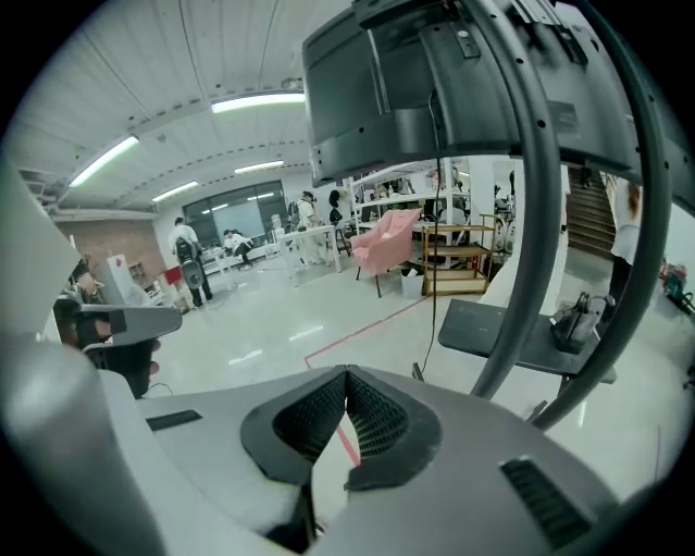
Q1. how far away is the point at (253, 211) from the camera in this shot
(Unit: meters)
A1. around 4.697 m

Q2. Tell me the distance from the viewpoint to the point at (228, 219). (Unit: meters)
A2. around 4.385 m

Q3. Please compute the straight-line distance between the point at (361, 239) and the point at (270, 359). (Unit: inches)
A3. around 63.8 in

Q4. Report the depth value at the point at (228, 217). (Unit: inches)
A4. around 172.2 in

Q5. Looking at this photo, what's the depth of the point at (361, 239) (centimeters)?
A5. around 202.1 cm

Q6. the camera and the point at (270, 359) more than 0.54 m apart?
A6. yes

